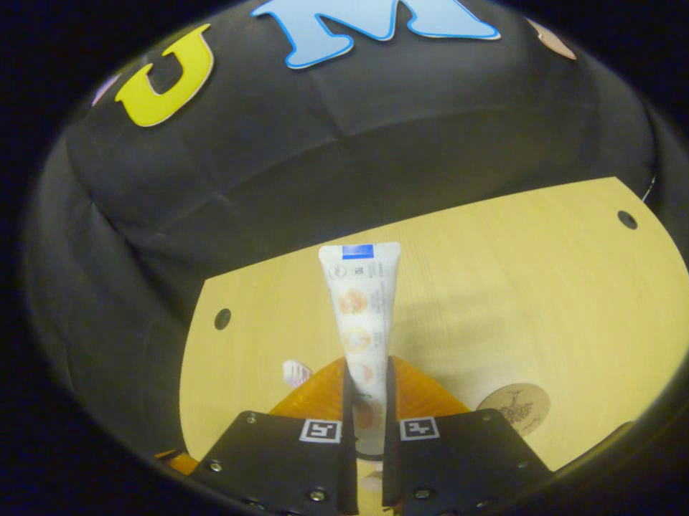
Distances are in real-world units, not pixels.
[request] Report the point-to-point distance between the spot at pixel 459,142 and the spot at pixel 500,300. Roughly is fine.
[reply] ~0.29 m.
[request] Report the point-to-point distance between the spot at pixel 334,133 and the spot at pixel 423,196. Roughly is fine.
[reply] ~0.21 m.
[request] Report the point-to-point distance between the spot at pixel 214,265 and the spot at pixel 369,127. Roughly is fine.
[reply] ~0.57 m.
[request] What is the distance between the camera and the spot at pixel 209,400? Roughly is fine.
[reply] ~0.27 m.
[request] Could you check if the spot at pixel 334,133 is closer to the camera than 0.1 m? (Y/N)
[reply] N.
